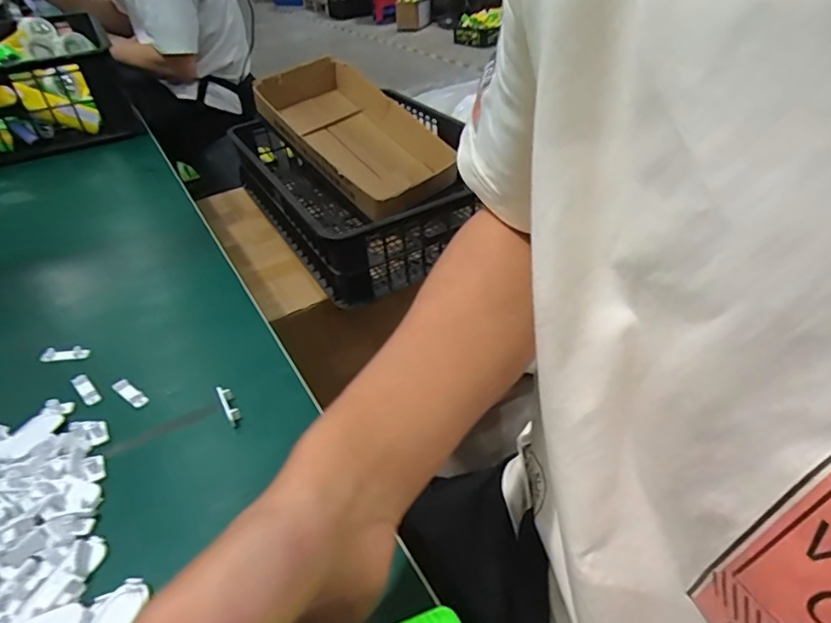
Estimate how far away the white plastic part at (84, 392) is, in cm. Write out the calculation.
Edge pixels: (77, 376), (95, 404)
Actual size ≈ 2.6 cm
Apparent size = sqrt((95 - 77)^2 + (404 - 376)^2) = 33 px
Focal length ≈ 510 px
Distance = focal length * actual size / apparent size = 510 * 2.6 / 33 = 40.2 cm
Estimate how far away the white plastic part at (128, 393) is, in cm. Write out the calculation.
Edge pixels: (116, 382), (145, 406)
Actual size ≈ 2.8 cm
Apparent size = sqrt((145 - 116)^2 + (406 - 382)^2) = 38 px
Distance = focal length * actual size / apparent size = 510 * 2.8 / 38 = 37.6 cm
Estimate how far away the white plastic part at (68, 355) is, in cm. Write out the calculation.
Edge pixels: (40, 356), (91, 353)
Actual size ≈ 4.2 cm
Apparent size = sqrt((91 - 40)^2 + (356 - 353)^2) = 51 px
Distance = focal length * actual size / apparent size = 510 * 4.2 / 51 = 42.0 cm
